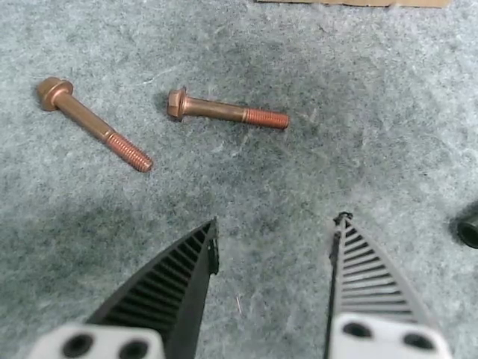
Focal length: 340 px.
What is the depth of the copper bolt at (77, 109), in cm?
19.7
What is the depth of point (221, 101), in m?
0.22
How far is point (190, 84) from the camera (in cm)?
21.9
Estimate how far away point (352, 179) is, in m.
0.21
